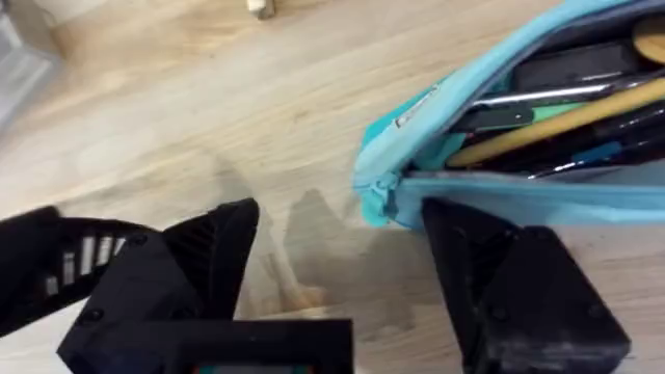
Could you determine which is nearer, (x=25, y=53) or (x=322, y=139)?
(x=322, y=139)

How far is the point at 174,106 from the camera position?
0.338m

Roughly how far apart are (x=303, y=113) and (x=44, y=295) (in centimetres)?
19.6

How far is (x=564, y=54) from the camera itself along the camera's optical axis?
21.7 cm

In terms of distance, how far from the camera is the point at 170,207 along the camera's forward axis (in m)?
0.330

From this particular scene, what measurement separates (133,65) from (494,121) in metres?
0.323

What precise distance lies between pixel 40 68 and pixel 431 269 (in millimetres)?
420

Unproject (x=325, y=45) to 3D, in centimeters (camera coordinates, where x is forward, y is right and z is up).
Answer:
(29.6, -0.9, 10.7)

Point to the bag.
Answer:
[520,135]

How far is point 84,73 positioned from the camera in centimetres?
37.6

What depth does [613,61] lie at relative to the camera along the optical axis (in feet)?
0.681

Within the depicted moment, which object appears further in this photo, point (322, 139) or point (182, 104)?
point (182, 104)

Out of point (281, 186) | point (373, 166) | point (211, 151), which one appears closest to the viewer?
point (373, 166)

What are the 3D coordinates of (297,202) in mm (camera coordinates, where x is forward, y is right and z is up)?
(293, -30, -16)

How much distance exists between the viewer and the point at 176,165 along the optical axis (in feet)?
1.090

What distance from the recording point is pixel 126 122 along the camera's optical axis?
0.354m

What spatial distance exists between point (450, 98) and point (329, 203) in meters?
0.136

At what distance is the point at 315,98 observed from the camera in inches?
11.63
